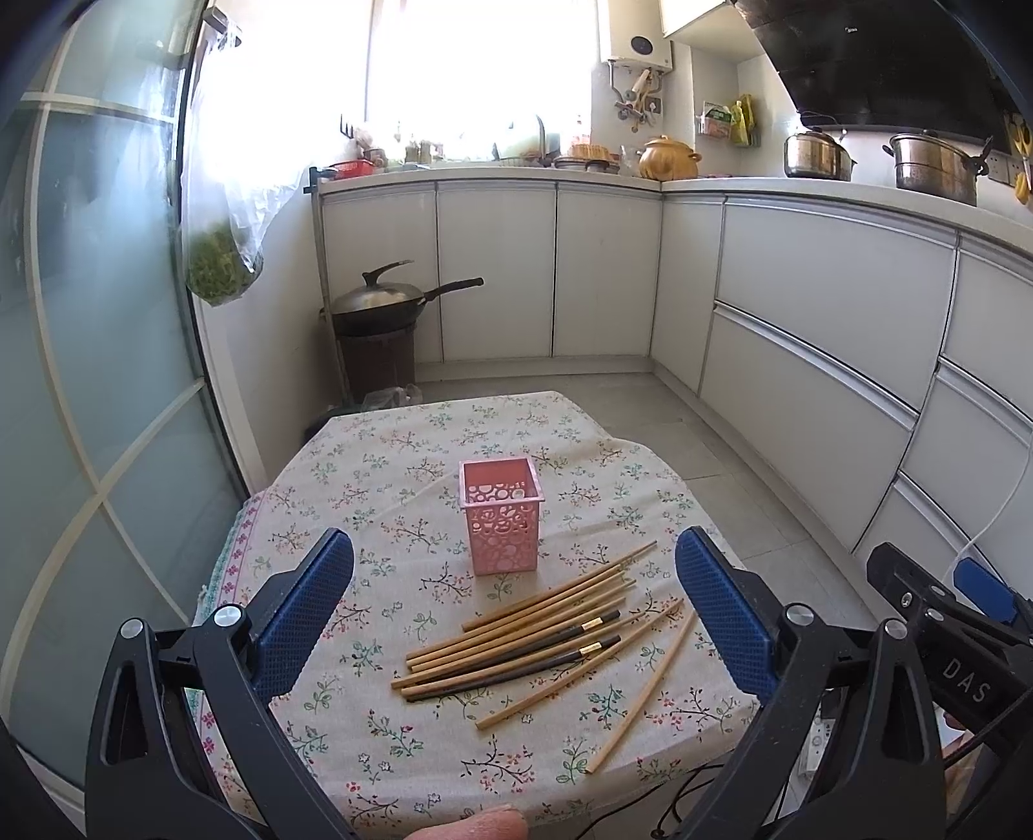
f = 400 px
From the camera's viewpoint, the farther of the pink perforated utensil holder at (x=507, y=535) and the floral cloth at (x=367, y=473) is the floral cloth.
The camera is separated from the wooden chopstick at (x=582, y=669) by 11.5 in.
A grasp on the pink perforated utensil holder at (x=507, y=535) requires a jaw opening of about 2.6 in.
